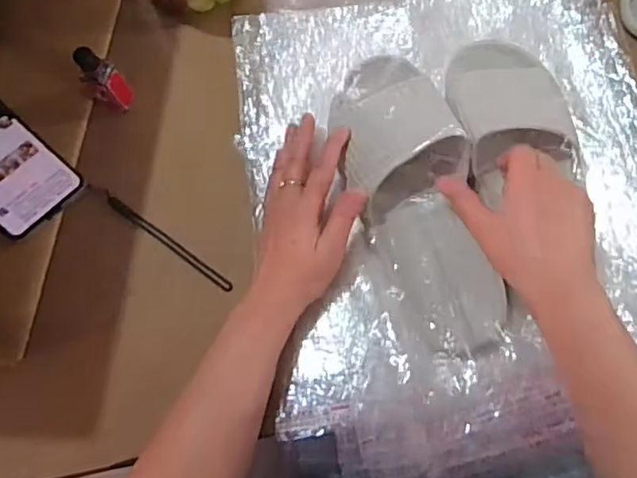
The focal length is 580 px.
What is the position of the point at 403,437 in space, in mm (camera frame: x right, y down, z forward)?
(70, 149, 480)

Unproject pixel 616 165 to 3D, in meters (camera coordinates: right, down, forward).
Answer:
(0.274, -0.067, 0.499)

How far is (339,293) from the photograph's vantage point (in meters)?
0.517

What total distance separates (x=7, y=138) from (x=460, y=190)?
0.411m

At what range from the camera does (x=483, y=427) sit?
1.577 ft

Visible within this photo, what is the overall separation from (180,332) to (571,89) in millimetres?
422

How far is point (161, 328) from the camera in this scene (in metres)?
0.541

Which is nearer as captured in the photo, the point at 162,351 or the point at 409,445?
the point at 409,445

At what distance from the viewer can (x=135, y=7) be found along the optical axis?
0.634m

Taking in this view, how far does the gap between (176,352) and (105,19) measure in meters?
0.341

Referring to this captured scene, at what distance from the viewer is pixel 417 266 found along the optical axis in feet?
1.573

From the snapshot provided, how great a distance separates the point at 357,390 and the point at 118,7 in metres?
0.461

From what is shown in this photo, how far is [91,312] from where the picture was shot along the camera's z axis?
0.568 metres

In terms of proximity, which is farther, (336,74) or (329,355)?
(336,74)

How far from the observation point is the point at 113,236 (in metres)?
0.571

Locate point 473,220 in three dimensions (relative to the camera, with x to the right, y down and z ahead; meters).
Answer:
(0.119, -0.015, 0.433)

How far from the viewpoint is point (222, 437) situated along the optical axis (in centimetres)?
46.2

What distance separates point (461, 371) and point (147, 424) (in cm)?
25.8

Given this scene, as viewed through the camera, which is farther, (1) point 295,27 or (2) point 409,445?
(1) point 295,27

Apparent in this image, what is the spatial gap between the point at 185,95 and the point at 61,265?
19.4 cm

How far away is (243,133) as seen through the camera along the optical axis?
22.16 inches
